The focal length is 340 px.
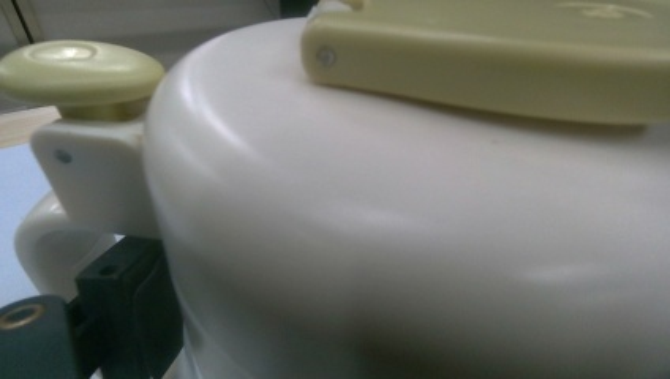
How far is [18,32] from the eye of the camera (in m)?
0.982

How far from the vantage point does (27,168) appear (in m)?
0.198

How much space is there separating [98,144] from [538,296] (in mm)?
83

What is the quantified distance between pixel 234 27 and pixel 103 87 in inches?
59.40

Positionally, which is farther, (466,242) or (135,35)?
(135,35)

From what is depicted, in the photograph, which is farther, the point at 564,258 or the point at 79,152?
the point at 79,152

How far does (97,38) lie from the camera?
3.654 feet

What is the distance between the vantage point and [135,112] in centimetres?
7.4

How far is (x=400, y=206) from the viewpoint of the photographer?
2.01 inches

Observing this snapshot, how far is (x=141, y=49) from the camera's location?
1218 millimetres

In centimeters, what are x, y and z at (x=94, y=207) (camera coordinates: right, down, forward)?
(-5.5, 0.4, 7.7)

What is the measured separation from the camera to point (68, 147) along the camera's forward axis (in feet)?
0.236

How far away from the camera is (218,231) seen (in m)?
0.055

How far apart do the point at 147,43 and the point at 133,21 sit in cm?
8.0

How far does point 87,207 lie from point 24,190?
6.03 inches

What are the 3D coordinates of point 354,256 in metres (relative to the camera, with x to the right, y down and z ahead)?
(0.003, 0.010, 0.049)

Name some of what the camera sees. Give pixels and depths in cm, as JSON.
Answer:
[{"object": "small yellow knob", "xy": [78, 73], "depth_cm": 6.8}]

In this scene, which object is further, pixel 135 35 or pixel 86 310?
pixel 135 35
